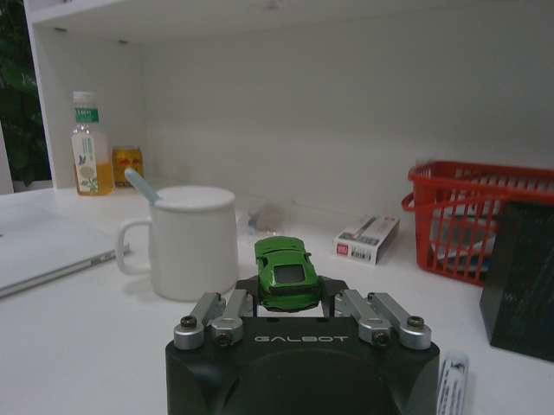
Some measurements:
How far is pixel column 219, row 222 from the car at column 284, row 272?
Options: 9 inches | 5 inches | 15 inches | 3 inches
5 inches
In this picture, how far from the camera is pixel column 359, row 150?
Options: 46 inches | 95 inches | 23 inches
23 inches
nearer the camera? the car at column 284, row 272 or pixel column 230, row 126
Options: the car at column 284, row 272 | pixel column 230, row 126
the car at column 284, row 272
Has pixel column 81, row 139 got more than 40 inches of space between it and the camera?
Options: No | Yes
No
